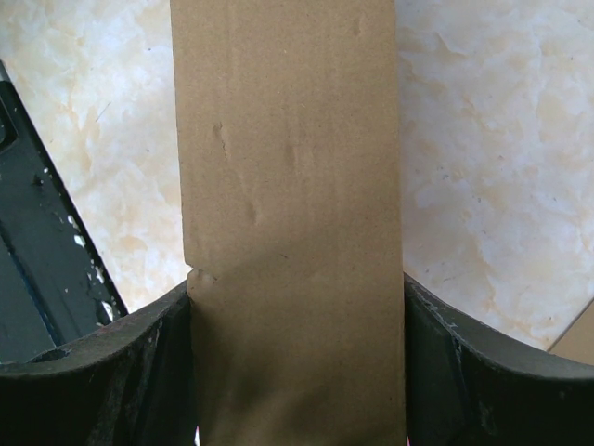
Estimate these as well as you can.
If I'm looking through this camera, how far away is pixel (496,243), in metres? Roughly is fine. That's 0.27 m.
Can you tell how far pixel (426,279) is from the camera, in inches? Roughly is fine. Maybe 11 in.
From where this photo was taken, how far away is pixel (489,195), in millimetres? About 271 mm.
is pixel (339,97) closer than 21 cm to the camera Yes
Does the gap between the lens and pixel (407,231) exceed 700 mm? No
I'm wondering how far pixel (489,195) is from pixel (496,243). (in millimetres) Just about 34 mm.
